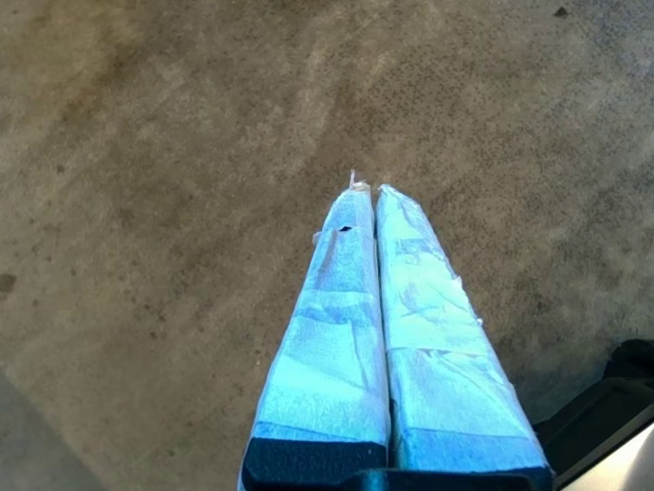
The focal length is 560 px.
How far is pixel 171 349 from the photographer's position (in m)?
0.604

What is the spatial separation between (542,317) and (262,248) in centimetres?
31.3

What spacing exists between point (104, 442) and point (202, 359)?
5.63 inches

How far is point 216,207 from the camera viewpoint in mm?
596

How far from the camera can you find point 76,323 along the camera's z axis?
0.601 m

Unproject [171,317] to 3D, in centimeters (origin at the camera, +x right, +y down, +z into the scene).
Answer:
(-16.9, 7.7, 60.1)

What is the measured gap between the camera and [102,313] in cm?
60.1

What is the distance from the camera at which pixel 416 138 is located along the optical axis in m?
0.594

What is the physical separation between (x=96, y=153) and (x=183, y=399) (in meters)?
0.283

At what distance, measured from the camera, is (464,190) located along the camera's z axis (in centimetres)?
59.8

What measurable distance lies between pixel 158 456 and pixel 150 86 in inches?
15.85

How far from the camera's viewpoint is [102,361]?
0.604m

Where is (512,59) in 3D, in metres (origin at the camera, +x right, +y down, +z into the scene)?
(0.198, -0.199, 0.591)

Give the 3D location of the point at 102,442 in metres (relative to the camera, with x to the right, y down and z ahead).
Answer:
(-0.246, 0.216, 0.609)

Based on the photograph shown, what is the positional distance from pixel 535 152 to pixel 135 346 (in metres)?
0.481

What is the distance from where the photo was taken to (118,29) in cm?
58.4

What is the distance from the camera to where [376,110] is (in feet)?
1.943

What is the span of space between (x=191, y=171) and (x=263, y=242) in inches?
4.25
